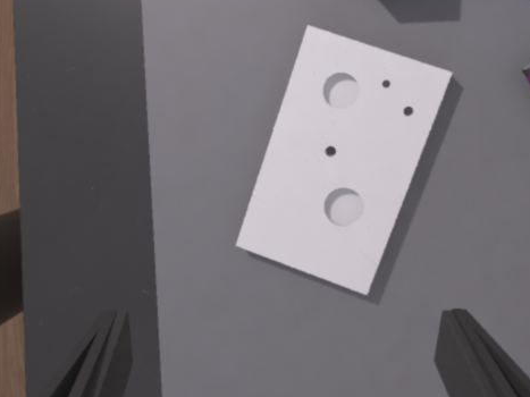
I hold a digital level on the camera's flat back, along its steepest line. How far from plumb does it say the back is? roughly 74°
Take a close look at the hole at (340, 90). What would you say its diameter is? roughly 0.8in
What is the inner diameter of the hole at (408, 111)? roughly 0.2in
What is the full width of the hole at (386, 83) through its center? roughly 0.2in
